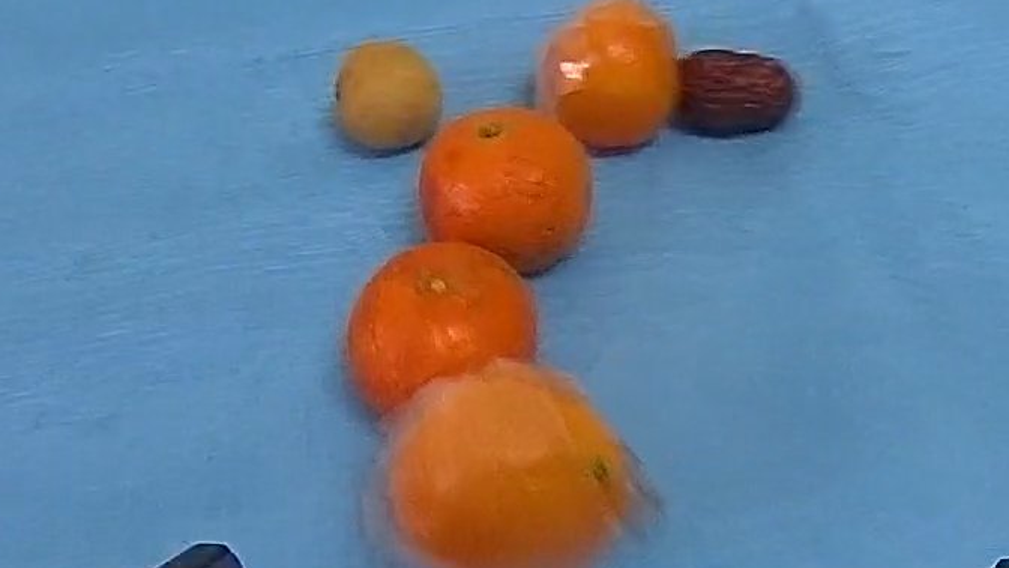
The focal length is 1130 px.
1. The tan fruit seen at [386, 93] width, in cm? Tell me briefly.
Maybe 2.6 centimetres.
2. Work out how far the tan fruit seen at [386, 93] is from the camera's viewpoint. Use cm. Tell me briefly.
Somewhere near 26.3 centimetres.
